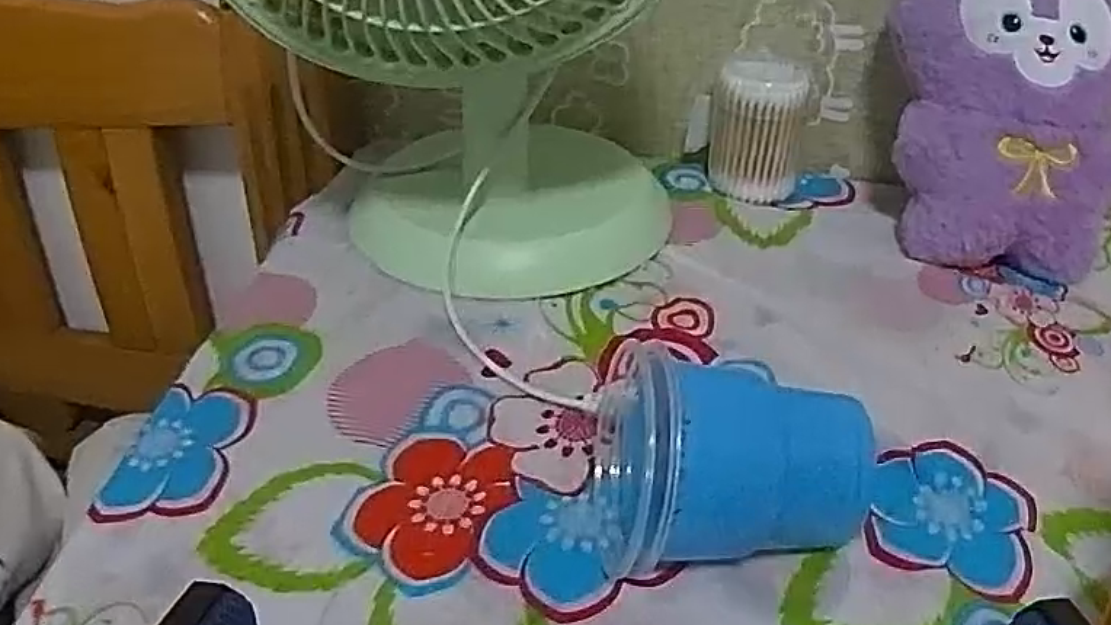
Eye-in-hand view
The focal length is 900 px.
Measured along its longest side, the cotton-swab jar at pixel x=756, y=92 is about 8.7 cm.
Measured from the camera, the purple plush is 41.7 cm away.
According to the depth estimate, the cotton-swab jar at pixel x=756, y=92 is 48.5 cm from the camera.
